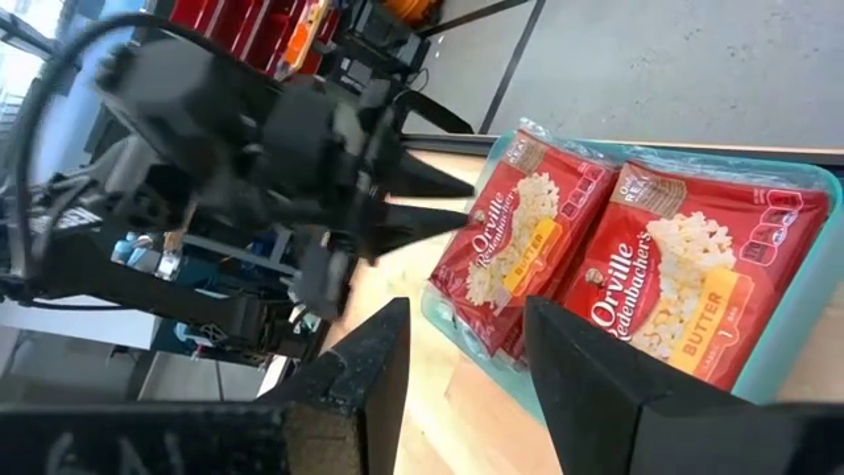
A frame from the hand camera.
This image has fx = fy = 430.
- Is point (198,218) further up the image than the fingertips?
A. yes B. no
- A
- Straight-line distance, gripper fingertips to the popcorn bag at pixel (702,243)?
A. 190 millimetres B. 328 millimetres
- A
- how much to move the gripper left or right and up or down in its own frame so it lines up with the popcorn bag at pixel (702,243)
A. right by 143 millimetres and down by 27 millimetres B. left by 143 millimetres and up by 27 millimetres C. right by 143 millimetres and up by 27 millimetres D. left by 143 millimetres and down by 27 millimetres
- A
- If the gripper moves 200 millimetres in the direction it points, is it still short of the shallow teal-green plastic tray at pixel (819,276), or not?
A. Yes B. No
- B
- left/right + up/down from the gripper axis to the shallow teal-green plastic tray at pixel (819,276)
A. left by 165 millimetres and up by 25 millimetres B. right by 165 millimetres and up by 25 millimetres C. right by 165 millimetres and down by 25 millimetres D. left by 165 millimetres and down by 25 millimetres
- C
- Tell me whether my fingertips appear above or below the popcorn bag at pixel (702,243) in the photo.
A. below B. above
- A
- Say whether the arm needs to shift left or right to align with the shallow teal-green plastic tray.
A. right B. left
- A
